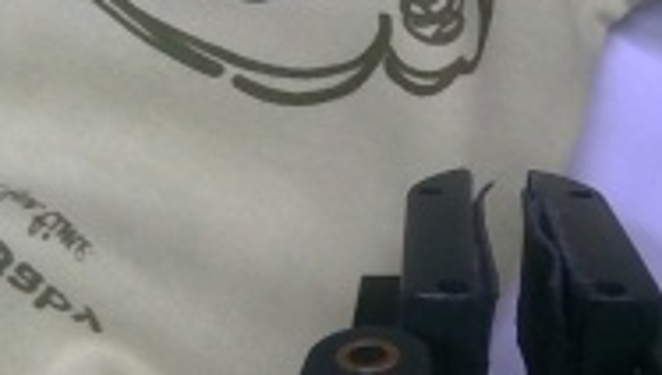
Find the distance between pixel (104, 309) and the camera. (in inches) 4.2 inches
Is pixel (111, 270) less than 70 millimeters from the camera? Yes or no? No
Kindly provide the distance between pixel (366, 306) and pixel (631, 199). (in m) 0.064 meters
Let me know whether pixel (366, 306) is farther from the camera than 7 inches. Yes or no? No
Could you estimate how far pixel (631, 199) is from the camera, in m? 0.128 meters
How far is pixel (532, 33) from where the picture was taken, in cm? 14.0 centimeters
